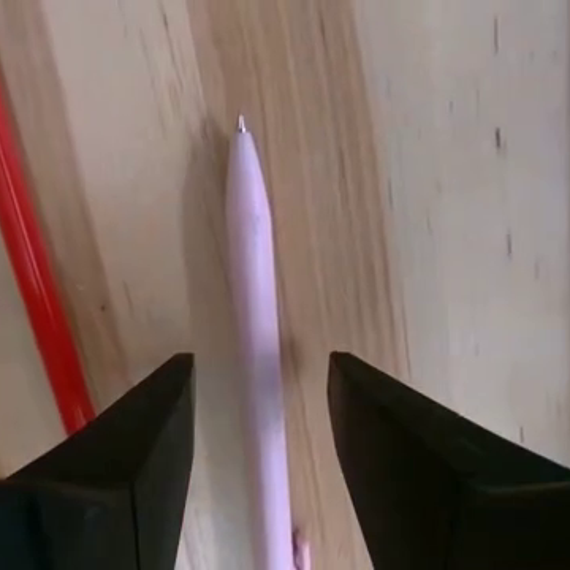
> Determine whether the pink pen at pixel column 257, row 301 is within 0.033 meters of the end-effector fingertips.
yes
